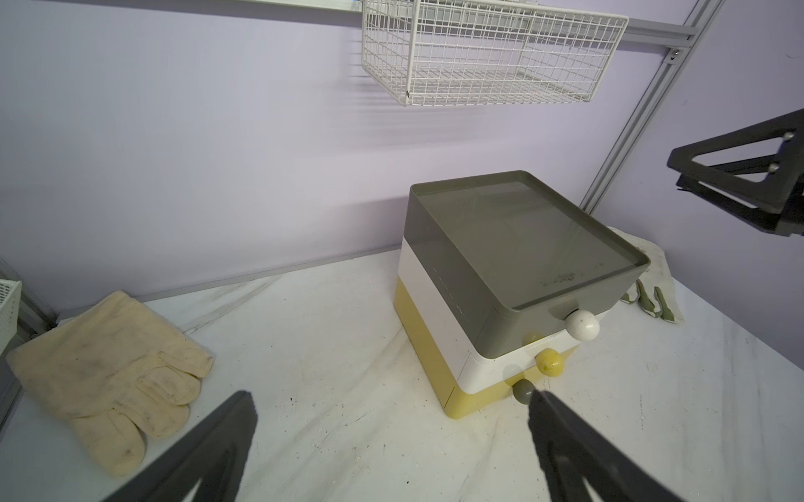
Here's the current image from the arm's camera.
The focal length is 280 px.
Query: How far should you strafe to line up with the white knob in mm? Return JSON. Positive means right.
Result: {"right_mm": 180}
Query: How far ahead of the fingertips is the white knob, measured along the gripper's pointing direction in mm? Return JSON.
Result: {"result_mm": 147}
